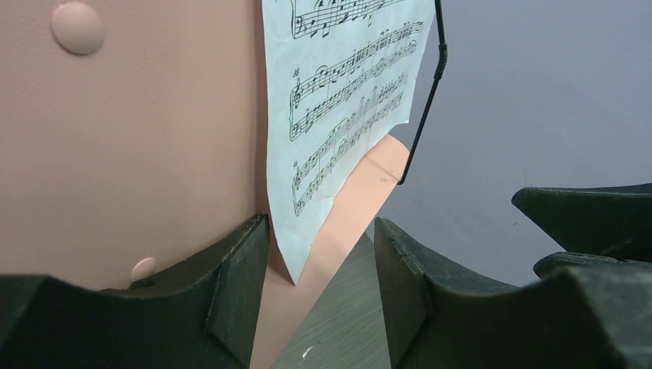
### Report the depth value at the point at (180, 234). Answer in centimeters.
Roughly 10 centimeters.

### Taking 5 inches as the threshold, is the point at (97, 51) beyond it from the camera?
No

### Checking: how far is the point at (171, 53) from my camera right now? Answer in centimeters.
It's roughly 8 centimeters from the lens.

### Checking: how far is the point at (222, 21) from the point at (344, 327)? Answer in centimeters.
64 centimeters

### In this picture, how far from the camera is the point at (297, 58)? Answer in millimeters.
Roughly 118 millimeters.

